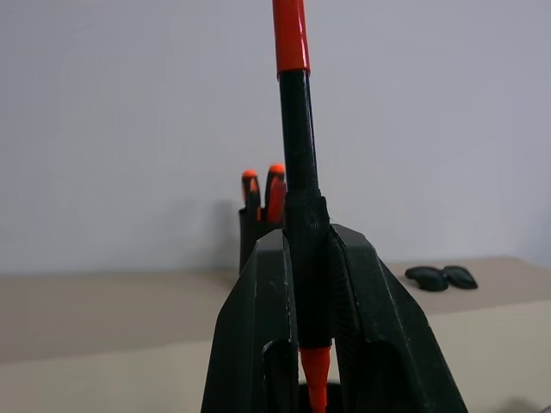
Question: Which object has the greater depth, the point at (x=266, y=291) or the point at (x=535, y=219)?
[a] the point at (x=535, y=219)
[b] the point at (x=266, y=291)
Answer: [a]

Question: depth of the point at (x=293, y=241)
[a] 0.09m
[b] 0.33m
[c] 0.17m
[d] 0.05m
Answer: [a]

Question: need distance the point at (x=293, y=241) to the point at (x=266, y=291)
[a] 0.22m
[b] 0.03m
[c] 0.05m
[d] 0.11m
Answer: [b]

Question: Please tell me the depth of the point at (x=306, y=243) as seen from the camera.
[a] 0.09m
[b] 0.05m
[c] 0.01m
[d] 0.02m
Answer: [a]

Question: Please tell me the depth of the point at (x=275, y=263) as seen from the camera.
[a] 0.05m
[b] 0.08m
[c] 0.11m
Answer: [b]

